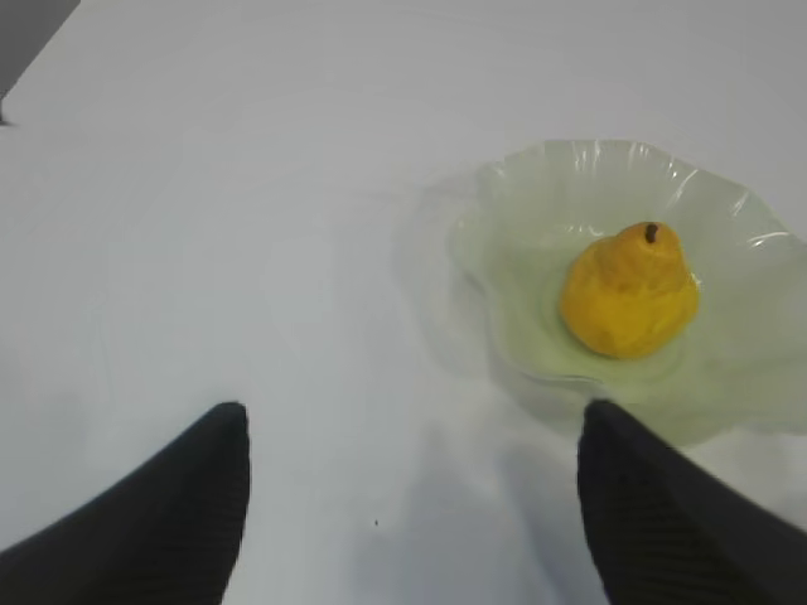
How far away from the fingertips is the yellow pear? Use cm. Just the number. 23.6
